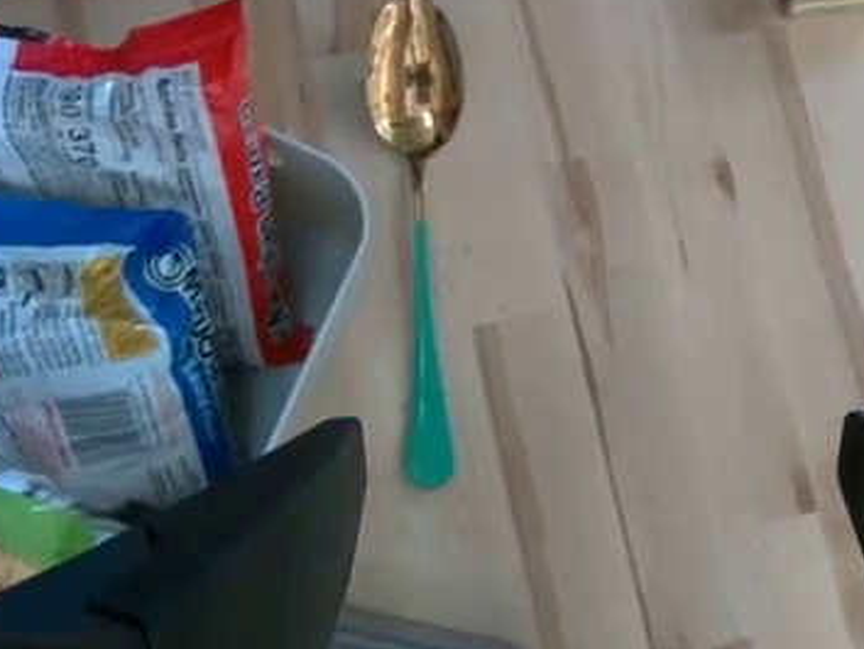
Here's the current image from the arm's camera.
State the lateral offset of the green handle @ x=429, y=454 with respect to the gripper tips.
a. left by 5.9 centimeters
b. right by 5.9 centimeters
a. left by 5.9 centimeters

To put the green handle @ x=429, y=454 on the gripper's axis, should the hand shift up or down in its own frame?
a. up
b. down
b. down

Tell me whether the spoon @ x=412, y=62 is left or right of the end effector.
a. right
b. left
b. left

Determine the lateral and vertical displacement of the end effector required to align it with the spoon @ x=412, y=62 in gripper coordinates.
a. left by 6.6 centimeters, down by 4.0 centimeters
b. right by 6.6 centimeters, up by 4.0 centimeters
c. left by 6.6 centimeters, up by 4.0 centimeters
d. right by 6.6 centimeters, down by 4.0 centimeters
c. left by 6.6 centimeters, up by 4.0 centimeters

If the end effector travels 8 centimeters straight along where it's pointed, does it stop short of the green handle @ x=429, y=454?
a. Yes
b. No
a. Yes

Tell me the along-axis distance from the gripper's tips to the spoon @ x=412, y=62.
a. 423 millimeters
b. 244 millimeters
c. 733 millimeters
b. 244 millimeters

